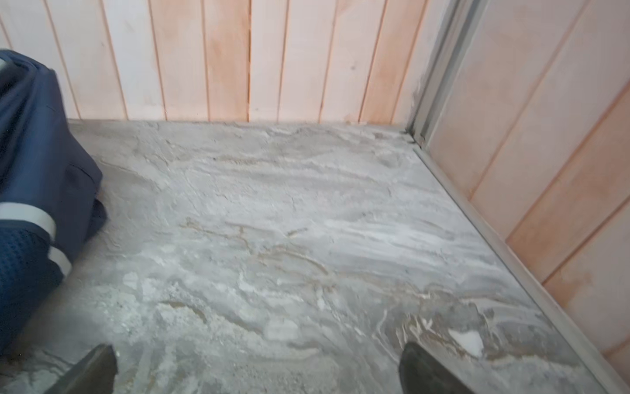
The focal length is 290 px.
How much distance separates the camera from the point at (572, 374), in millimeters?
Close to 233 mm.

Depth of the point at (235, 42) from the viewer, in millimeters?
409 mm.

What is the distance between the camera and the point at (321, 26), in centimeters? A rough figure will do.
Roughly 42 cm from the viewpoint.

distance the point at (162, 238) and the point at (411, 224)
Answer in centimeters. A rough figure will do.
Estimated: 24 cm.

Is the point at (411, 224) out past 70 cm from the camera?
no

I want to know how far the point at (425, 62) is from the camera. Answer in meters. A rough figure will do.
Close to 0.48 m.

